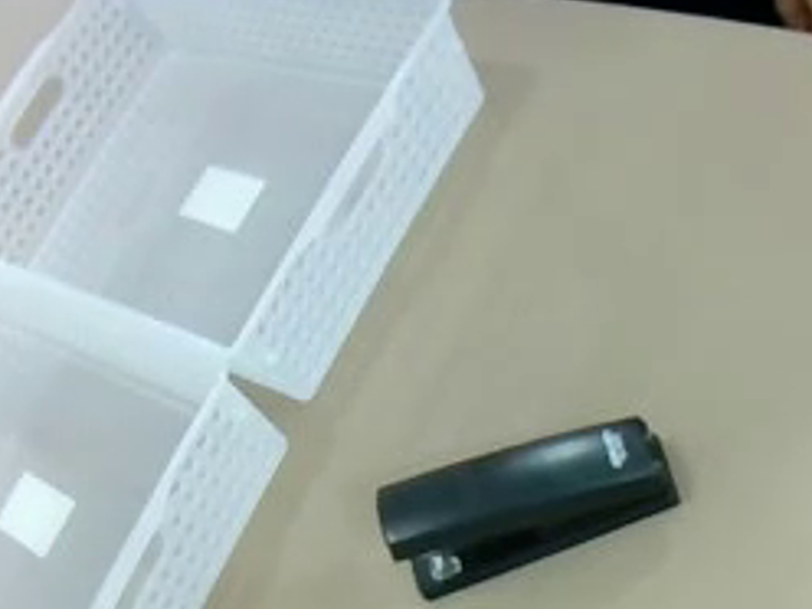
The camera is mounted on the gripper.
Q1. To get the small white label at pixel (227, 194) over to the black stapler, would it have to go right or left in the image?
A1. right

Q2. Direction in the image for moving the black stapler to the small white label? Answer up or down.
A2. up

